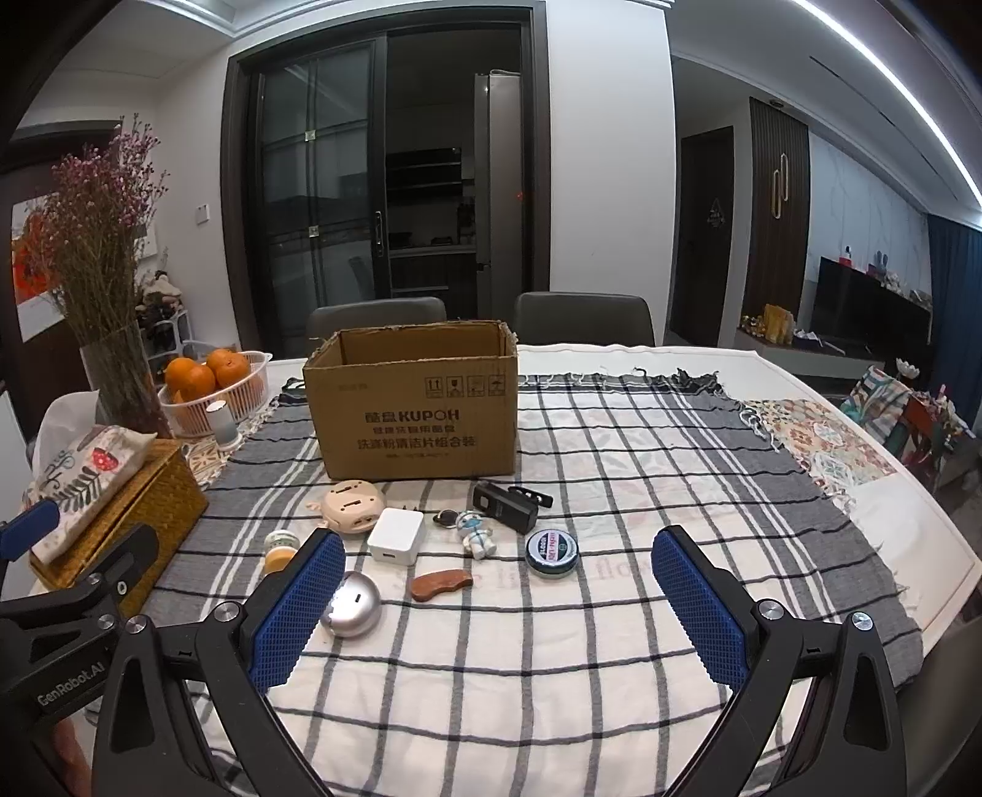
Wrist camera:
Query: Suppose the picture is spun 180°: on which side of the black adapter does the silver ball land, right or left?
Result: right
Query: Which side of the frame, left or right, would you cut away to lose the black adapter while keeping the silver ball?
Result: right
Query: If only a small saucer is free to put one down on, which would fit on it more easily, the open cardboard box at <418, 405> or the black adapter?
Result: the black adapter
